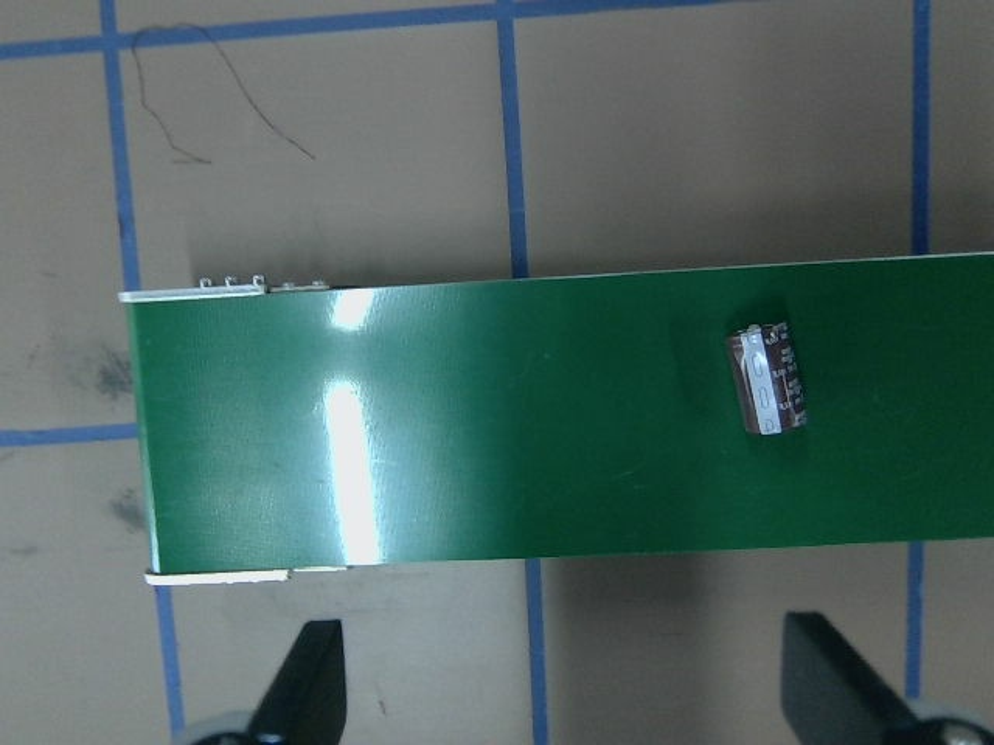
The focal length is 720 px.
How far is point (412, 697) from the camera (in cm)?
47.0
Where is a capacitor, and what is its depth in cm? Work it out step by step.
Location: (761, 349)
Opposite edges: (754, 325), (779, 433)
Apparent span = √((779 - 754)² + (433 - 325)²) = 111 px
Real span ≈ 5.6 cm
Depth = focal length · real span / apparent span = 720 · 5.6 / 111 = 36.3 cm
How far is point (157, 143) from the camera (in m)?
0.443
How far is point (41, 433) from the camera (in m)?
0.463
